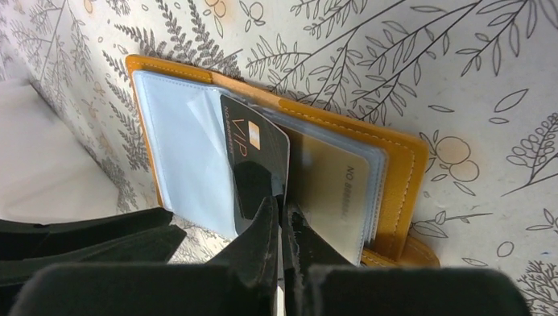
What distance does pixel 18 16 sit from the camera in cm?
27.5

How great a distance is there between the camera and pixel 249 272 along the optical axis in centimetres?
7.3

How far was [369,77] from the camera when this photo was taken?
0.115m

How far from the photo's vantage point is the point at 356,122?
0.122m

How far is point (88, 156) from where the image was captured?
30.8 centimetres

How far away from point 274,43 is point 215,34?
3.2 cm

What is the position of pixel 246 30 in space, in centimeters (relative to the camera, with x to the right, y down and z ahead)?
(-1.3, -5.1, 13.9)

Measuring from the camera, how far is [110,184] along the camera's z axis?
30.2 centimetres

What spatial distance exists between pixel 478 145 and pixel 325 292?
0.299ft

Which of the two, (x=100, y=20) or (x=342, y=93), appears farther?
(x=100, y=20)

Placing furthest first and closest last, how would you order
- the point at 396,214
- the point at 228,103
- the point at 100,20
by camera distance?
1. the point at 100,20
2. the point at 228,103
3. the point at 396,214

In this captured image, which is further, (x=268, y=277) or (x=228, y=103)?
(x=228, y=103)

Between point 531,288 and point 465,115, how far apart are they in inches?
2.47

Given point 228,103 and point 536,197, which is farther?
point 228,103

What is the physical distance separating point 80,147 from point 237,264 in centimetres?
28.7

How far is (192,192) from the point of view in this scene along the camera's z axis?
7.91 inches

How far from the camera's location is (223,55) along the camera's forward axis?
0.153 meters

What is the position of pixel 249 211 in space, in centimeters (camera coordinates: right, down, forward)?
(-1.5, 2.7, 17.5)

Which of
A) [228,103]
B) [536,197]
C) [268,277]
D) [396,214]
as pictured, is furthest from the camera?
[228,103]

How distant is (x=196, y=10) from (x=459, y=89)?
111 mm

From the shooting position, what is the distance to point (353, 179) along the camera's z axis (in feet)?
0.410

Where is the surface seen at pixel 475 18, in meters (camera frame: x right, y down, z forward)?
(0.051, -0.036, 0.090)

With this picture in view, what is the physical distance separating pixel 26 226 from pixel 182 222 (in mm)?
96
